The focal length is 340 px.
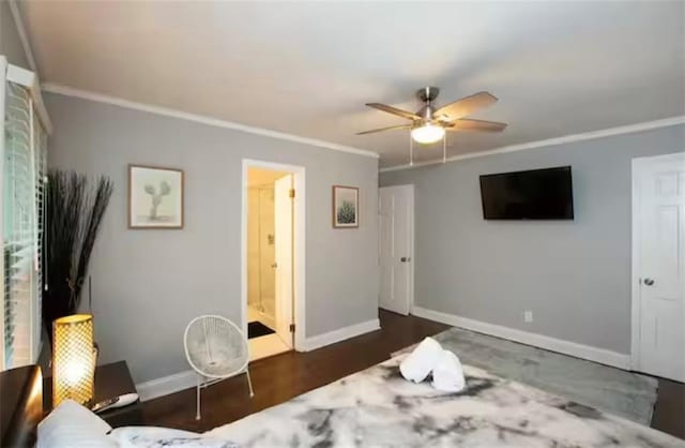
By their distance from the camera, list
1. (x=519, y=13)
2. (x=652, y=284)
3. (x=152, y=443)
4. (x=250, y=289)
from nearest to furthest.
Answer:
1. (x=152, y=443)
2. (x=519, y=13)
3. (x=652, y=284)
4. (x=250, y=289)

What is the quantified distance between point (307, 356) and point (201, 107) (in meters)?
2.70

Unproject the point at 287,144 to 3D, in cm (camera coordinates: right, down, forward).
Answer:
(-59, -86, 369)

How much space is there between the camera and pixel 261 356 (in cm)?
373

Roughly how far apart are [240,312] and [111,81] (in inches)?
85.0

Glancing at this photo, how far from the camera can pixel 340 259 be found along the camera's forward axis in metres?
4.25

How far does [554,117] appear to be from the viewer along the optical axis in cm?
303

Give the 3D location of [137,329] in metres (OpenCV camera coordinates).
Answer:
(-1.64, 0.84, 2.73)

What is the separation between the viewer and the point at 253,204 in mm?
5672

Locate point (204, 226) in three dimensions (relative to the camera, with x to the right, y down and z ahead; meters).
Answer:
(-1.25, 0.02, 3.10)

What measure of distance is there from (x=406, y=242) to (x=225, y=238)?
3.02 meters

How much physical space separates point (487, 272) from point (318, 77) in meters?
3.45

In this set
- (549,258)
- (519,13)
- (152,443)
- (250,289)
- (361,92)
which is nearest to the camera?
(152,443)

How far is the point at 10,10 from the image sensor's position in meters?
1.42

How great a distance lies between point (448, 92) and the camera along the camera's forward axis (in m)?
2.41

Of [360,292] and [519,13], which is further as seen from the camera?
[360,292]

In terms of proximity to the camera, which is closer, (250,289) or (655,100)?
(655,100)

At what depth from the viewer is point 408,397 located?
172cm

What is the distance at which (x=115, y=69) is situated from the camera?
2.10 meters

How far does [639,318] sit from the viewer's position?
10.8ft

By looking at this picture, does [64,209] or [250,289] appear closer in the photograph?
[64,209]

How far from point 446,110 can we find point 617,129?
241cm

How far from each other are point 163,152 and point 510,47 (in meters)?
2.63
